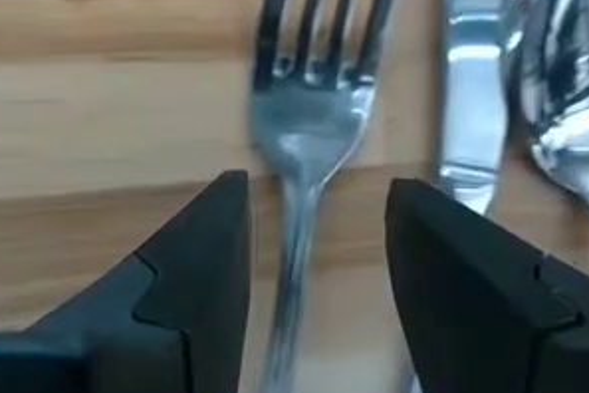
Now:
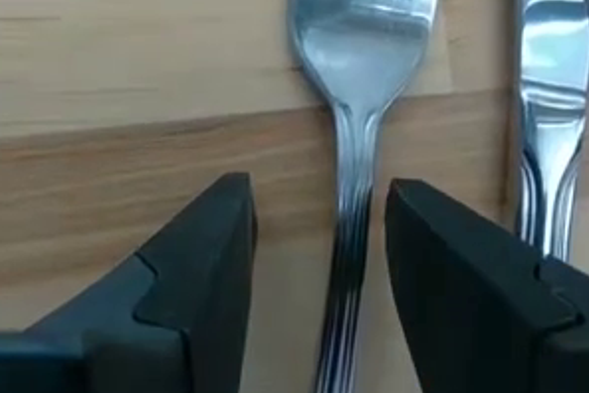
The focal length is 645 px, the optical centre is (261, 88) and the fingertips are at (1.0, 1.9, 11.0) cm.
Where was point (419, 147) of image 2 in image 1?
[354, 210]
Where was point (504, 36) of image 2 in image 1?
[431, 116]
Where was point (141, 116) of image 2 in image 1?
[128, 181]
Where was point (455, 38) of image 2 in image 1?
[389, 118]
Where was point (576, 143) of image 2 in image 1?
[486, 206]
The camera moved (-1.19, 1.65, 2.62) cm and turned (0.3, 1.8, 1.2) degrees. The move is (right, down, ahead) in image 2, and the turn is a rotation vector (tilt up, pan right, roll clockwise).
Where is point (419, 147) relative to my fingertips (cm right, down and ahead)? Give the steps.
In image 1: (354, 210)
Lens distortion: small
Corrected for the turn = (354, 210) rotated by (-0.3, -1.8, -1.2) degrees = (336, 211)
Parallax in x = 336 - 419 = -83 px
Pixels from centre = 336 - 261 = 75 px
Depth = (focal length * move right - pixels from centre * move ahead) / parallax = (645 * (-1.19) - 75 * 2.62) / (-83) = (-767.55 - 196.5) / (-83) = -964.05 / (-83) = 11.6 cm
Right of the camera = (x - centre x) * depth / focal length = (419 - 261) * 11.6 / 645 = 2.8 cm
Down from the camera = (y - centre y) * depth / focal length = (147 - 88) * 11.6 / 645 = 1.1 cm
From the fingertips = (right, down, depth) - fingertips = (2.8, 1.1, 11.6) - (1.0, 1.9, 11.0) = (1.8, -0.8, 0.6) cm
Would closing now pinch that exact spot? maybe
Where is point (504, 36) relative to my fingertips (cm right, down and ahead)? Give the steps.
In image 1: (431, 116)
Lens distortion: small
Corrected for the turn = (431, 116) rotated by (-0.3, -1.8, -1.2) degrees = (410, 116)
Parallax in x = 410 - 504 = -94 px
Pixels from centre = 410 - 261 = 149 px
Depth = (focal length * move right - pixels from centre * move ahead) / parallax = (645 * (-1.19) - 149 * 2.62) / (-94) = (-767.55 - 390.38) / (-94) = -1157.93 / (-94) = 12.3 cm
Right of the camera = (x - centre x) * depth / focal length = (504 - 261) * 12.3 / 645 = 4.6 cm
Down from the camera = (y - centre y) * depth / focal length = (36 - 88) * 12.3 / 645 = -1.0 cm
From the fingertips = (right, down, depth) - fingertips = (4.6, -1.0, 12.3) - (1.0, 1.9, 11.0) = (3.6, -2.9, 1.3) cm
Would closing now pinch that exact spot? no
